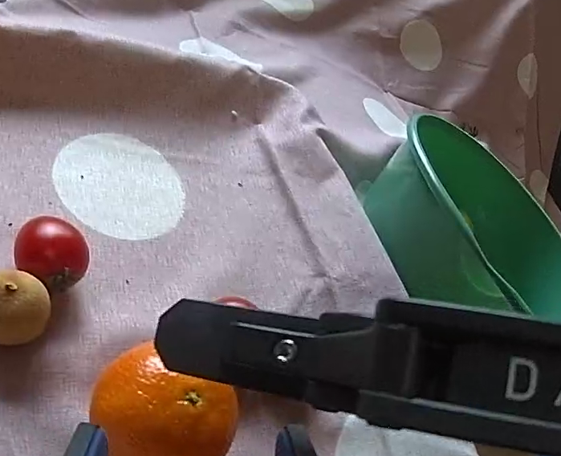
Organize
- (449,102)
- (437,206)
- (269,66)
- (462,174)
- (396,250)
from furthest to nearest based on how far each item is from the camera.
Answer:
(449,102) → (269,66) → (462,174) → (396,250) → (437,206)

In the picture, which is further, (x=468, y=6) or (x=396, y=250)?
(x=468, y=6)

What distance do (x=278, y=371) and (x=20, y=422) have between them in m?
0.093

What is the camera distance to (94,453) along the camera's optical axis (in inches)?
3.66

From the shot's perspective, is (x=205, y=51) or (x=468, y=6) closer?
(x=205, y=51)

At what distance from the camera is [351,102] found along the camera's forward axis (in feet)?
1.540

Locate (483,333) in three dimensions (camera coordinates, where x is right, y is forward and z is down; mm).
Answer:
(28, 62, 13)

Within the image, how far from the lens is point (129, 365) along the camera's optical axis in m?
0.133

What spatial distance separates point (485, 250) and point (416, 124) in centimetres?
15.2

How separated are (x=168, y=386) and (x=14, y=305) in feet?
0.185

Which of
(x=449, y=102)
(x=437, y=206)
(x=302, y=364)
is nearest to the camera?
(x=302, y=364)

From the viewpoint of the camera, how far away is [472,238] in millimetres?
215

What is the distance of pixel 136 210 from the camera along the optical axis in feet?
0.734

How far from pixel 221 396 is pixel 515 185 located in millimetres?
329

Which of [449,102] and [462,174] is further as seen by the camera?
[449,102]

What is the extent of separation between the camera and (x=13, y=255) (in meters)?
0.171

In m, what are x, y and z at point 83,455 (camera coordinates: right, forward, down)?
(-0.041, 0.090, 0.047)

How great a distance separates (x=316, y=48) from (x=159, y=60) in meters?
0.283

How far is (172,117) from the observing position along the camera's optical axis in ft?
0.904

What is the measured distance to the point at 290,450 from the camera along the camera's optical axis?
101 mm

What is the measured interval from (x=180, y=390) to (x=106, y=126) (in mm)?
170

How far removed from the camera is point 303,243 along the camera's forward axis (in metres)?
0.252

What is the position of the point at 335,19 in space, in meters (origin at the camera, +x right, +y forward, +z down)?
(0.072, 0.550, -0.249)
